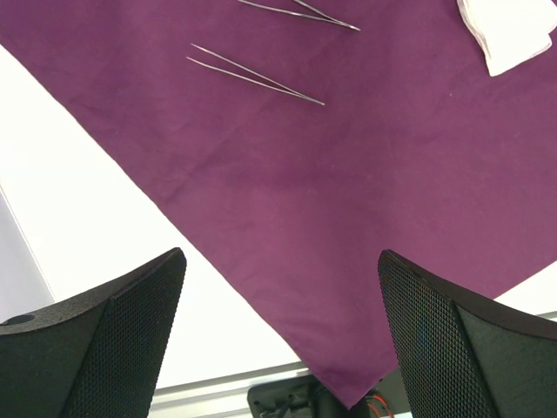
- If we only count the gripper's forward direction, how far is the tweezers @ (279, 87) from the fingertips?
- ~18.8 centimeters
